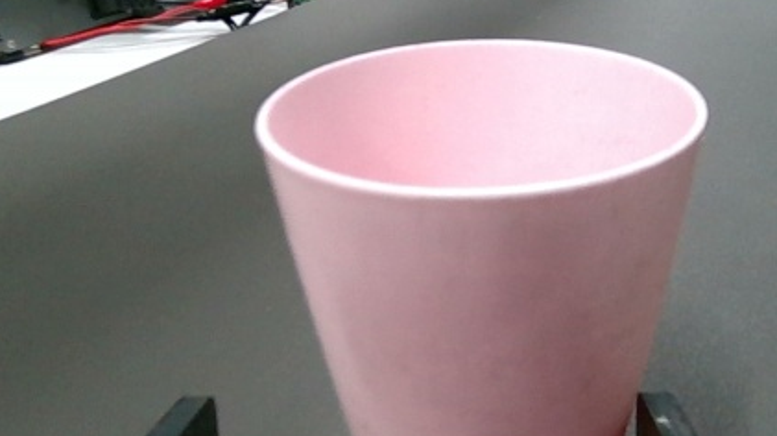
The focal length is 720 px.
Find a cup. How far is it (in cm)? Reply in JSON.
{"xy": [480, 276], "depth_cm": 9.8}
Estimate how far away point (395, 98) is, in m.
0.150
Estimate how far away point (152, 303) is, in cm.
21.2
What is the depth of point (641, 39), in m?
0.470
